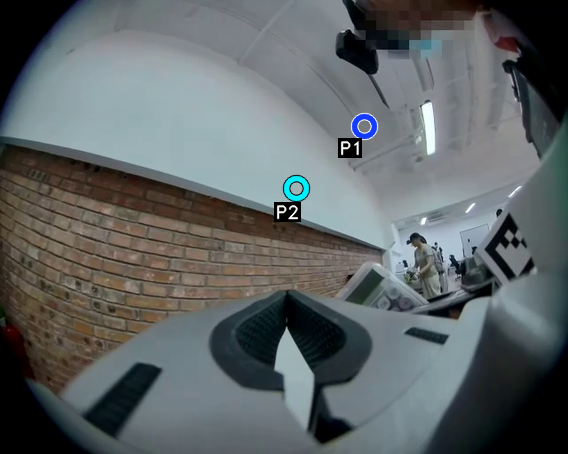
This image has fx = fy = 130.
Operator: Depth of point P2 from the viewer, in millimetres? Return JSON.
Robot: {"value_mm": 907}
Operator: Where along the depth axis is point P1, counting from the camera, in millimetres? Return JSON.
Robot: {"value_mm": 1647}
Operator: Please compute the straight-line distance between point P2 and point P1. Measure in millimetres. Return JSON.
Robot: {"value_mm": 1932}
